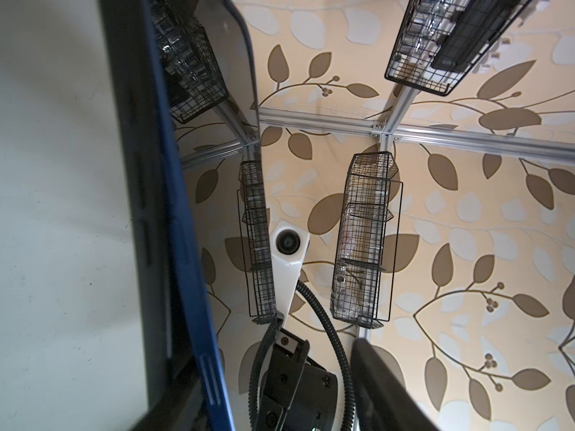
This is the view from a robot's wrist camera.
Prompt: In this picture, how far from the camera is the spot at pixel (401, 219)?
A. 7.4 cm B. 67.8 cm C. 32.4 cm D. 15.5 cm
Response: B

Prompt: In this picture, how far from the camera is the spot at pixel (504, 328)?
A. 86.4 cm B. 60.4 cm C. 123.4 cm D. 176.4 cm
Response: B

Prompt: In this picture, how far from the camera is the spot at pixel (410, 79)?
A. 21.2 cm B. 8.9 cm C. 32.8 cm D. 13.8 cm
Response: C

Prompt: In this picture, how far from the camera is the spot at pixel (60, 207)?
A. 23.3 cm B. 46.5 cm C. 5.9 cm D. 11.7 cm
Response: A

